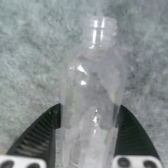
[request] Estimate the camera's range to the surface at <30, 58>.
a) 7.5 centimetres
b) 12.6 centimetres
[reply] b
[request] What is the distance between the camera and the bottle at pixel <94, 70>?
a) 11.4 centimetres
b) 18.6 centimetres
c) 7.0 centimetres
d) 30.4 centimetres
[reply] a
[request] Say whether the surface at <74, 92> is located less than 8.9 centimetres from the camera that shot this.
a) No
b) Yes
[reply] a
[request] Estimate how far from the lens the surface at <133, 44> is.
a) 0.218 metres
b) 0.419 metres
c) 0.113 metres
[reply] c
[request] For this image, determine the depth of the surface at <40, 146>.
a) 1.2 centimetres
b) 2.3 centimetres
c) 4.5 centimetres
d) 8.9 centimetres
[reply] d
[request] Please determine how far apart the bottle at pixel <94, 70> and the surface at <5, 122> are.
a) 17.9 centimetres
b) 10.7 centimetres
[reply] b
